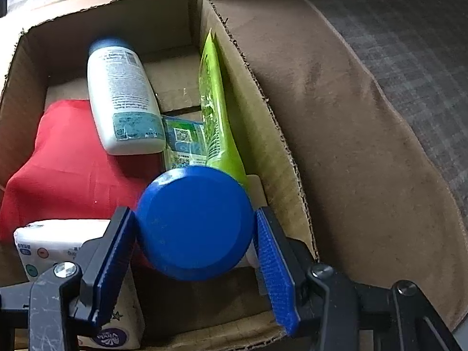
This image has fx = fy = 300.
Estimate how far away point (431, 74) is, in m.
0.28
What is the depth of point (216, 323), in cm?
15.8
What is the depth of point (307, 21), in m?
0.32
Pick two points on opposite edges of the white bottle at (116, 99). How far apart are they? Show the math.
Actual span ≈ 4.5 cm
Opposite edges: (90, 106), (153, 91)
Apparent span = √((153 - 90)² + (106 - 91)²) = 65 px
